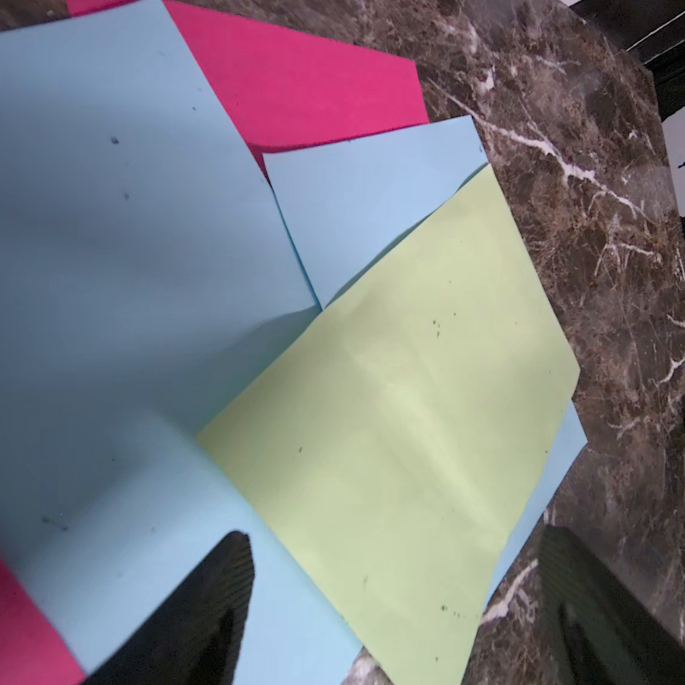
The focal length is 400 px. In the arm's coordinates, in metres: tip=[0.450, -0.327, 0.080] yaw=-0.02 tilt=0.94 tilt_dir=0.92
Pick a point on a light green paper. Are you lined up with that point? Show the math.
Light green paper: pixel (383, 443)
Going straight down, the gripper lands at: (286, 506)
Gap right in the picture ~ 0.042 m
Gap up in the picture ~ 0.019 m
Picture right, in the arm's axes = (cos(yaw), sin(yaw)) = (cos(-0.02), sin(-0.02)) = (1.000, -0.020)
Picture up, in the arm's axes = (-sin(yaw), cos(yaw)) = (0.020, 1.000)
Move = gap right * picture right + gap up * picture up = 0.042 * (1.000, -0.020) + 0.019 * (0.020, 1.000) = (0.042, 0.018) m
Goal = tip + move = (0.450, -0.327) + (0.042, 0.018) = (0.492, -0.309) m
Distance to move = sqrt(0.042**2 + 0.018**2) = 0.046 m
Lined up (within 0.02 m)? 0.046 >= 0.02, so no
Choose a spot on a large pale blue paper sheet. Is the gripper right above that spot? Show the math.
Large pale blue paper sheet: pixel (70, 289)
Going straight down, the gripper lands at: (286, 506)
Gap right in the picture ~ -0.067 m
Gap up in the picture ~ 0.060 m
Picture right, in the arm's axes = (cos(yaw), sin(yaw)) = (cos(-0.02), sin(-0.02)) = (1.000, -0.020)
Picture up, in the arm's axes = (-sin(yaw), cos(yaw)) = (0.020, 1.000)
Move = gap right * picture right + gap up * picture up = -0.067 * (1.000, -0.020) + 0.060 * (0.020, 1.000) = (-0.066, 0.061) m
Goal = tip + move = (0.450, -0.327) + (-0.066, 0.061) = (0.384, -0.266) m
Distance to move = sqrt((-0.066)**2 + 0.061**2) = 0.090 m
Lined up (within 0.02 m)? 0.090 >= 0.02, so no
